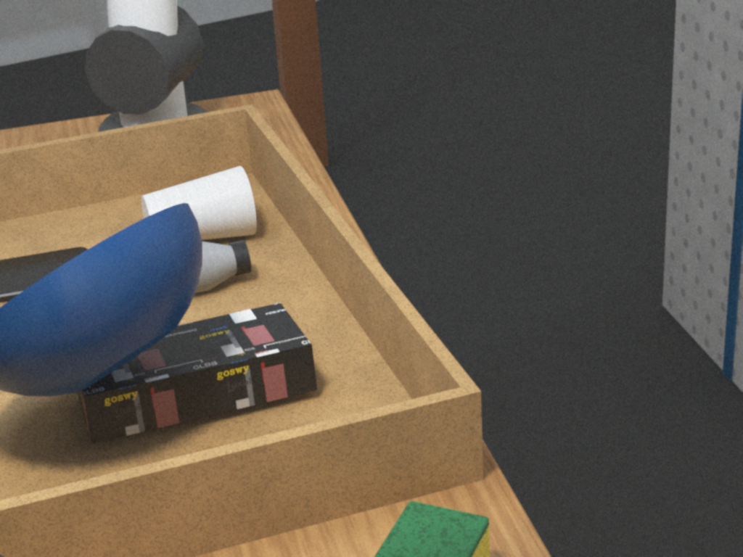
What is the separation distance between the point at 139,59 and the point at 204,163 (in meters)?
0.127

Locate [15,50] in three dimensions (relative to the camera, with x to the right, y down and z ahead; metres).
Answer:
(-1.064, -0.682, 4.220)

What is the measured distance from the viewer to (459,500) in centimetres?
98.5

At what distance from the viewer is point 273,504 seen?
0.951m

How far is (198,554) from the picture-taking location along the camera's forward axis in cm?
94.8

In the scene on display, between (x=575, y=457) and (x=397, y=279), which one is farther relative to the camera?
(x=397, y=279)

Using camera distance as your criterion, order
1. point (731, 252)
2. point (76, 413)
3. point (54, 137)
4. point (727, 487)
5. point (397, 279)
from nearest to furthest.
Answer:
1. point (76, 413)
2. point (54, 137)
3. point (727, 487)
4. point (731, 252)
5. point (397, 279)

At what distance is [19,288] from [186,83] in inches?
109.42

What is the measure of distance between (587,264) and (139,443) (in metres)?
1.953

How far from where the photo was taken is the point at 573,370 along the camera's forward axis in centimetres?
255.5

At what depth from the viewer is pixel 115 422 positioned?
3.448 ft

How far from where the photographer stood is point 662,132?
3489mm

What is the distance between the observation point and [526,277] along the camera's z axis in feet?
9.432

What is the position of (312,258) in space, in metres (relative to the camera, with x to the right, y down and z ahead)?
(-0.055, -0.019, 1.313)

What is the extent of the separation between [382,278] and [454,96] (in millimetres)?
2720

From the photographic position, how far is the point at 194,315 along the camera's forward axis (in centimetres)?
123.1

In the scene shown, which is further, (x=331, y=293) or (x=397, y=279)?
(x=397, y=279)
